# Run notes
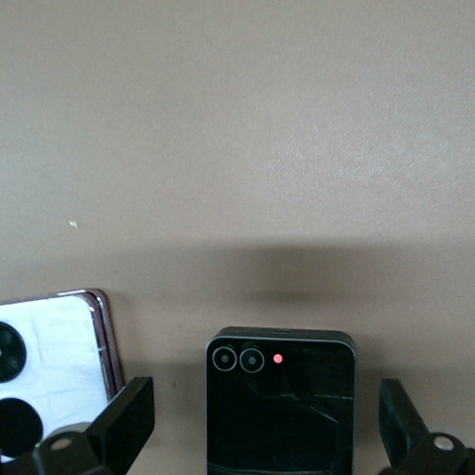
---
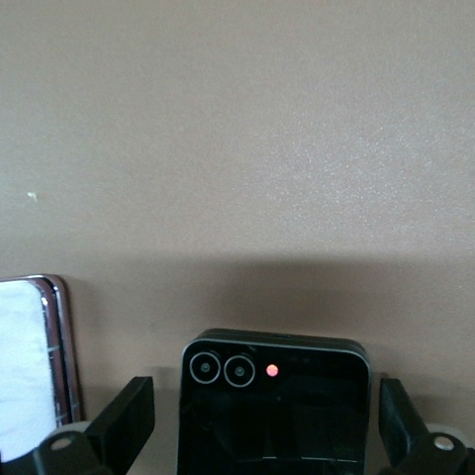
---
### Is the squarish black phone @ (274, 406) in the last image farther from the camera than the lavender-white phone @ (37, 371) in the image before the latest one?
no

